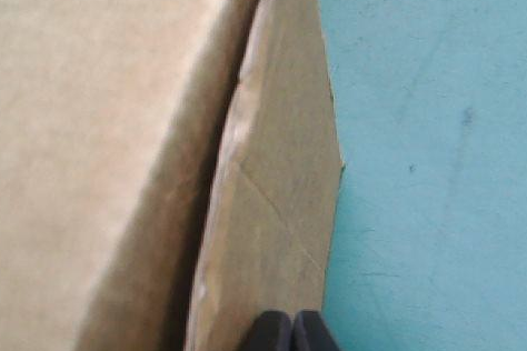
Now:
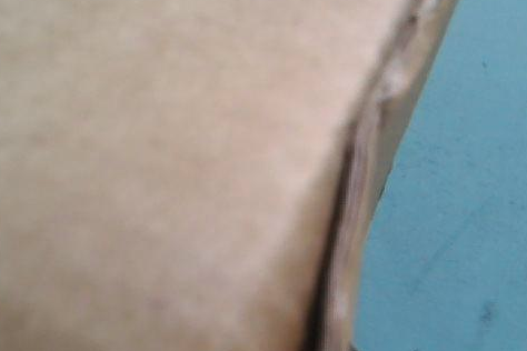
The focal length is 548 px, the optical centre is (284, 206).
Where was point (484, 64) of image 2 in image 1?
out of view
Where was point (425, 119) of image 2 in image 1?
out of view
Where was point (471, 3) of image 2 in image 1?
out of view
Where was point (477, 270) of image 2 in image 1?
[453, 82]
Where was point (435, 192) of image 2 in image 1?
[404, 22]
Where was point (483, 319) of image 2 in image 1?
[464, 123]
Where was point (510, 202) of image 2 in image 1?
[474, 9]
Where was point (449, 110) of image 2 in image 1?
out of view
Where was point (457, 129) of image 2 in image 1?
out of view
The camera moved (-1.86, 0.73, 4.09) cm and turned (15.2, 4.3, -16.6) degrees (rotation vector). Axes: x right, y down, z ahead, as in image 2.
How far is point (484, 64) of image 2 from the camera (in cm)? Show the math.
Match in image 1: out of view, so can't triangulate
Estimated depth ~ 30.7 cm
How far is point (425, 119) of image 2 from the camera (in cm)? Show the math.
Match in image 1: out of view, so can't triangulate
Estimated depth ~ 28.6 cm
